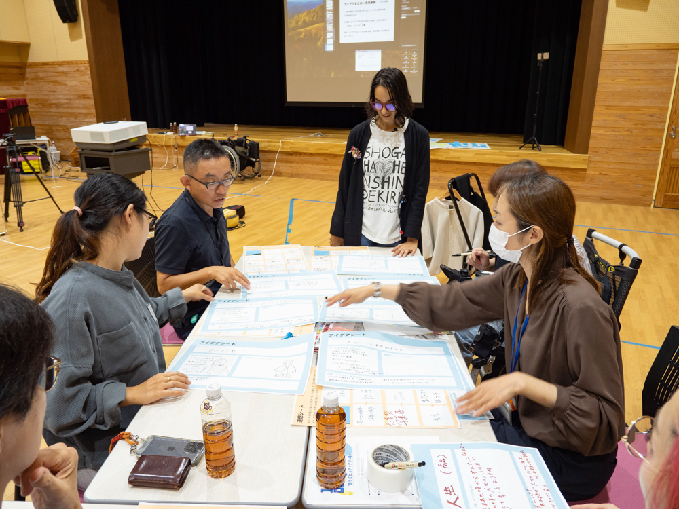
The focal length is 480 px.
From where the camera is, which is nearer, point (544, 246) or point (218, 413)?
point (218, 413)

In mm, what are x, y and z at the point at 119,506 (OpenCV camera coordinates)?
(-409, 468, 885)

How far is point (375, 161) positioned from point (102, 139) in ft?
7.75

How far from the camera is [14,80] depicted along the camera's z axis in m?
9.23

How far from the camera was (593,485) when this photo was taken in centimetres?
123

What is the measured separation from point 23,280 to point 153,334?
2981 mm

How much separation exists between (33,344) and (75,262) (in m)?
0.73

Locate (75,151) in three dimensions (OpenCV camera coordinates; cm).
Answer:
(-486, -191, 879)

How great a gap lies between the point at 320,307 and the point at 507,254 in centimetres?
66

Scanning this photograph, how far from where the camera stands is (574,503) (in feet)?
4.12

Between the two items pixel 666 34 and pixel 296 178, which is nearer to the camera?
pixel 666 34

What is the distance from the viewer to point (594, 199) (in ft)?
20.4

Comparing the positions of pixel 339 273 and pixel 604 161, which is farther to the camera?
pixel 604 161

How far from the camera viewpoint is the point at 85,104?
345 inches

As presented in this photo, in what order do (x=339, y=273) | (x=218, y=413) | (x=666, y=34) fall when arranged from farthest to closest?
(x=666, y=34), (x=339, y=273), (x=218, y=413)

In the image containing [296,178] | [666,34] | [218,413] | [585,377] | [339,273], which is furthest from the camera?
[296,178]

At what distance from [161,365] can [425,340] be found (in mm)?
843

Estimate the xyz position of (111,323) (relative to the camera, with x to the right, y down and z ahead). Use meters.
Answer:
(-0.60, 0.18, 1.25)

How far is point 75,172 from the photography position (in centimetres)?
847

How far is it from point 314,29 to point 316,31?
7 centimetres

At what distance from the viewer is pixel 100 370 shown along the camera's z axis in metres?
1.25

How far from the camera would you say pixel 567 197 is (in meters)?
1.31

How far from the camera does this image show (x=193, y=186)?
1.99 m
